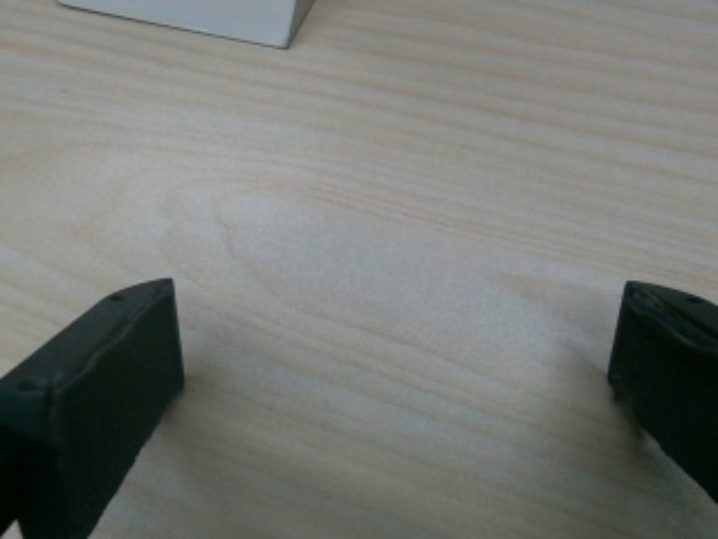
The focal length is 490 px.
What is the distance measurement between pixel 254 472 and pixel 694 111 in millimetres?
147

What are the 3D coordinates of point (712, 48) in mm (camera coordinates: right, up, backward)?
(107, 67, -148)

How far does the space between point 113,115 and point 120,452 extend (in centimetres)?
10.3

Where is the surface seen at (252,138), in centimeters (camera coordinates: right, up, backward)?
(-2.9, 3.5, -13.0)

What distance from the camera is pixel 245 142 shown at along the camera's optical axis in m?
0.129

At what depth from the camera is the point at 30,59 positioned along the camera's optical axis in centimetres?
14.4

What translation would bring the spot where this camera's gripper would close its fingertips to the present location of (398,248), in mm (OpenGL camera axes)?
(2, 11, -2)

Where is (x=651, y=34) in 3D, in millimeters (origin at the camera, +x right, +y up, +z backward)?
(90, 72, -151)

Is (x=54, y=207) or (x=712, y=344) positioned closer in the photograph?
(x=712, y=344)

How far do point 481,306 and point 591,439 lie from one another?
33 mm

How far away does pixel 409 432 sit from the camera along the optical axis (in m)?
0.095

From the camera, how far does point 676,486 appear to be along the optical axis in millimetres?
91

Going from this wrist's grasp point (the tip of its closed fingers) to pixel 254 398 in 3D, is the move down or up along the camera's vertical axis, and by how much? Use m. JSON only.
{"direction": "down", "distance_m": 0.020}

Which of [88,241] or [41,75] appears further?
[41,75]

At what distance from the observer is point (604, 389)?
0.327 ft

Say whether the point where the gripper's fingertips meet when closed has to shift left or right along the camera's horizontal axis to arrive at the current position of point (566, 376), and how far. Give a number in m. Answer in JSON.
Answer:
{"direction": "right", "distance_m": 0.036}

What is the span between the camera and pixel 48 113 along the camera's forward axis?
5.27 inches

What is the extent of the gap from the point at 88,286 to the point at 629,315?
0.360 ft

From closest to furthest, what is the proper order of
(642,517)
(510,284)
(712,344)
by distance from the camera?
(712,344)
(642,517)
(510,284)

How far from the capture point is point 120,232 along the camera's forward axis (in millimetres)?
116

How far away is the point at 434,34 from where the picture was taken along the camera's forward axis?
15.0 cm

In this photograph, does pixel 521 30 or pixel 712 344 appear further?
pixel 521 30

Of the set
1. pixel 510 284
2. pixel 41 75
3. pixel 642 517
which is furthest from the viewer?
pixel 41 75

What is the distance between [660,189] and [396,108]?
0.071 m

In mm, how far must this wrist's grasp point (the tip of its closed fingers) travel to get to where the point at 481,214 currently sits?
31

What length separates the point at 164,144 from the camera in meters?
0.129

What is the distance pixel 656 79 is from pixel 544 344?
3.66 inches
